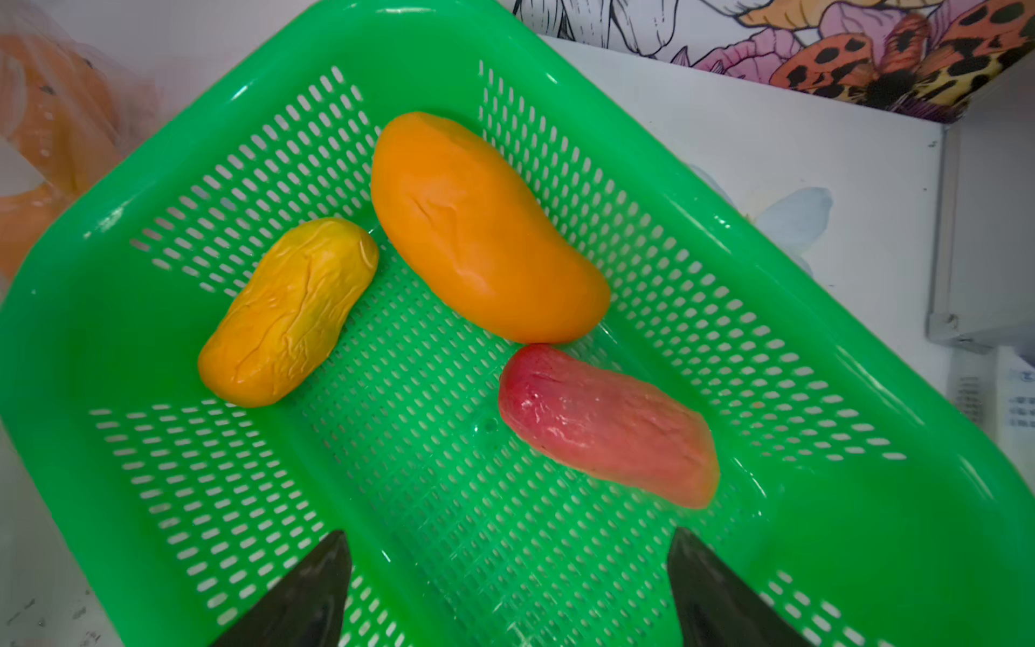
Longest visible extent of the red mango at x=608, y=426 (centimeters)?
11.3 centimeters.
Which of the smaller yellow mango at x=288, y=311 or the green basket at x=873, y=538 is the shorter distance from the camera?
That's the green basket.
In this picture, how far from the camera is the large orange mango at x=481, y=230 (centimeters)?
About 18.0 centimeters from the camera.
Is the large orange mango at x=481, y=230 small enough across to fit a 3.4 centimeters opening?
nope
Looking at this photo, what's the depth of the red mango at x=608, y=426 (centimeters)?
Depth: 17.3 centimeters.
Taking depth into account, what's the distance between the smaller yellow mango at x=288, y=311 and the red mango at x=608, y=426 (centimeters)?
That's roughly 17.8 centimeters.
